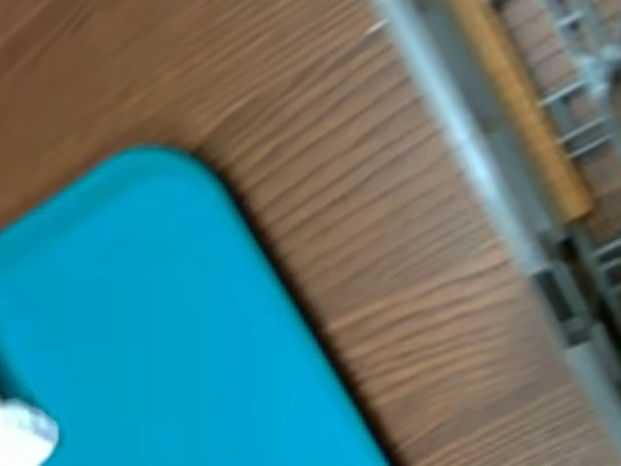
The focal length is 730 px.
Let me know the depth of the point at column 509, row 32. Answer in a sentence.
Along the camera's viewing axis, the point at column 509, row 32 is 31.8 cm out.
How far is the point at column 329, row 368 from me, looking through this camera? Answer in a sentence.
The camera depth at the point at column 329, row 368 is 38.7 cm.
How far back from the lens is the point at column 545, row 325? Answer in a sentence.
As far as I can tell, the point at column 545, row 325 is 34.5 cm from the camera.
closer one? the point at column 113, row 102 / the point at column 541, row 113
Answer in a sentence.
Of the point at column 541, row 113 and the point at column 113, row 102, the one nearer the lens is the point at column 541, row 113.
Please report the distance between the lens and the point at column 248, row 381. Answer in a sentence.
In this image, the depth of the point at column 248, row 381 is roughly 41.2 cm.
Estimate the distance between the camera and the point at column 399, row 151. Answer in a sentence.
The z-distance from the camera to the point at column 399, row 151 is 35.8 cm.
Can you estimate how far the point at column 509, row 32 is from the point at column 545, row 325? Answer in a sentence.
The distance of the point at column 545, row 325 from the point at column 509, row 32 is about 14.1 cm.
